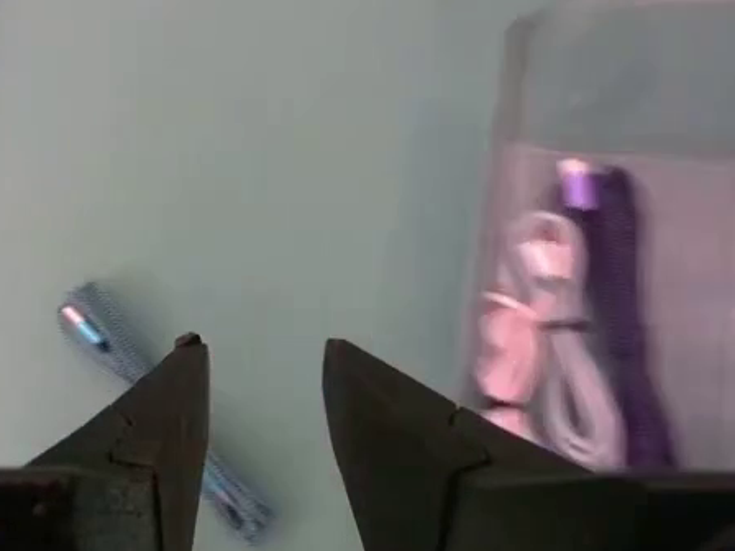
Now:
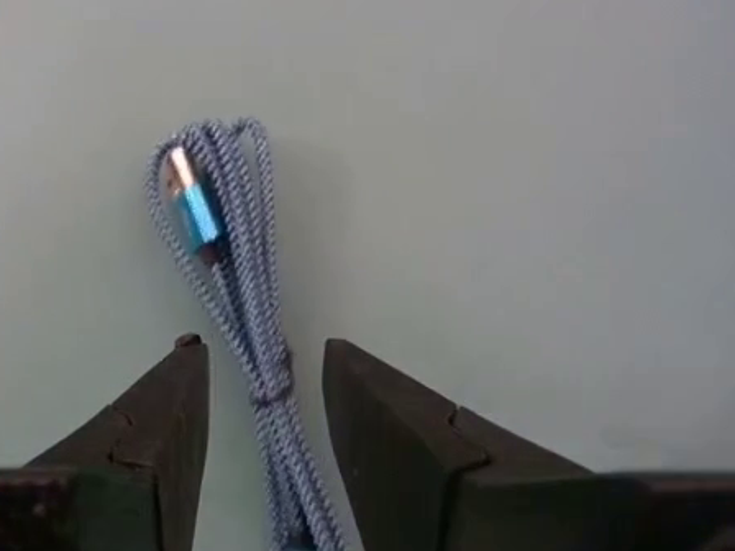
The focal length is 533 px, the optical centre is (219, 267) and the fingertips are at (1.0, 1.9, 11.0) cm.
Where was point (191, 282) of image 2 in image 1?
[91, 364]
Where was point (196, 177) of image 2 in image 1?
[80, 317]
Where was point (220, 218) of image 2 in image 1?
[99, 332]
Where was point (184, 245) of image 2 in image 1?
[82, 348]
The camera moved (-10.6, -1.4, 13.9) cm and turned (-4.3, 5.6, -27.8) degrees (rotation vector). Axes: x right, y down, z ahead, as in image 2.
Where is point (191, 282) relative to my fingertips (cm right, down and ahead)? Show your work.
Match in image 1: (91, 364)
Lens distortion: small
With the camera's turn undone = (91, 364) rotated by (4.3, -5.6, 27.8) degrees = (15, 242)
Disparity in x = 15 - 191 = -176 px
Pixels from centre = 15 - 219 = -204 px
Depth = (focal length · move right - pixels from centre · move ahead) / disparity = (533 · (-10.6) - (-204) · 13.9) / (-176) = (-5649.8 - (-2835.6)) / (-176) = -2814.2 / (-176) = 16.0 cm
Right of the camera = (x - centre x) · depth / focal length = (191 - 219) · 16.0 / 533 = -0.8 cm
Down from the camera = (y - centre y) · depth / focal length = (282 - 267) · 16.0 / 533 = 0.5 cm
Offset = (right, down, depth) - fingertips = (-0.8, 0.5, 16.0) - (1.0, 1.9, 11.0) = (-1.8, -1.4, 5.0) cm
If I closed now, would that point be between the fingertips? no
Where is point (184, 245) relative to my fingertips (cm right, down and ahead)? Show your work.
Match in image 1: (82, 348)
Lens distortion: small
With the camera's turn undone = (82, 348) rotated by (4.3, -5.6, 27.8) degrees = (14, 223)
Disparity in x = 14 - 184 = -170 px
Pixels from centre = 14 - 219 = -205 px
Depth = (focal length · move right - pixels from centre · move ahead) / disparity = (533 · (-10.6) - (-205) · 13.9) / (-170) = (-5649.8 - (-2849.5)) / (-170) = -2800.3 / (-170) = 16.5 cm
Right of the camera = (x - centre x) · depth / focal length = (184 - 219) · 16.5 / 533 = -1.1 cm
Down from the camera = (y - centre y) · depth / focal length = (245 - 267) · 16.5 / 533 = -0.7 cm
Offset = (right, down, depth) - fingertips = (-1.1, -0.7, 16.5) - (1.0, 1.9, 11.0) = (-2.1, -2.6, 5.5) cm
If I closed now, would that point be between the fingertips? no
